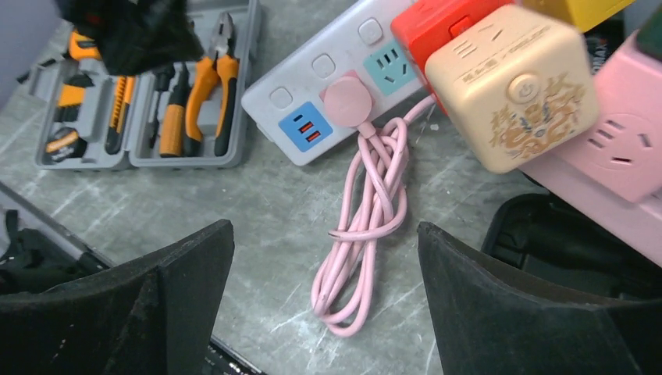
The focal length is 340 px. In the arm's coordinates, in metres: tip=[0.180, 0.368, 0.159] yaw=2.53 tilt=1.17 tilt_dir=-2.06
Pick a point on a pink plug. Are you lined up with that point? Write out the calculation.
Pink plug: at (348, 98)
Going straight down, the gripper lands at: (371, 252)
Error right in the picture ≈ -0.008 m
Error up in the picture ≈ 0.111 m
Picture right, in the arm's axes = (cos(yaw), sin(yaw)) = (cos(2.53), sin(2.53)) = (-0.819, 0.574)
Picture up, in the arm's axes = (-sin(yaw), cos(yaw)) = (-0.574, -0.819)
Move = error right × picture right + error up × picture up = -0.008 × (-0.819, 0.574) + 0.111 × (-0.574, -0.819) = (-0.057, -0.096) m
New position = tip + move = (0.180, 0.368) + (-0.057, -0.096) = (0.123, 0.272) m
Distance to move = √((-0.057)² + (-0.096)²) = 0.112 m
Lined up (within 0.02 m)? 0.112 ≥ 0.02, so no
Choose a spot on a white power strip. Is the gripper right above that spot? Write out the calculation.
White power strip: at (354, 50)
Going straight down, the gripper lands at: (371, 252)
Error right in the picture ≈ 0.001 m
Error up in the picture ≈ 0.138 m
Picture right, in the arm's axes = (cos(yaw), sin(yaw)) = (cos(2.53), sin(2.53)) = (-0.819, 0.574)
Picture up, in the arm's axes = (-sin(yaw), cos(yaw)) = (-0.574, -0.819)
Move = error right × picture right + error up × picture up = 0.001 × (-0.819, 0.574) + 0.138 × (-0.574, -0.819) = (-0.080, -0.112) m
New position = tip + move = (0.180, 0.368) + (-0.080, -0.112) = (0.100, 0.256) m
Distance to move = √((-0.080)² + (-0.112)²) = 0.138 m
Lined up (within 0.02 m)? 0.138 ≥ 0.02, so no
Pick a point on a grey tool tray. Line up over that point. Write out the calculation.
Grey tool tray: at (137, 155)
Going straight down, the gripper lands at: (371, 252)
Error right in the picture ≈ -0.239 m
Error up in the picture ≈ 0.101 m
Picture right, in the arm's axes = (cos(yaw), sin(yaw)) = (cos(2.53), sin(2.53)) = (-0.819, 0.574)
Picture up, in the arm's axes = (-sin(yaw), cos(yaw)) = (-0.574, -0.819)
Move = error right × picture right + error up × picture up = -0.239 × (-0.819, 0.574) + 0.101 × (-0.574, -0.819) = (0.138, -0.220) m
New position = tip + move = (0.180, 0.368) + (0.138, -0.220) = (0.318, 0.148) m
Distance to move = √(0.138² + (-0.220)²) = 0.260 m
Lined up already (within 0.02 m)? 0.260 ≥ 0.02, so no
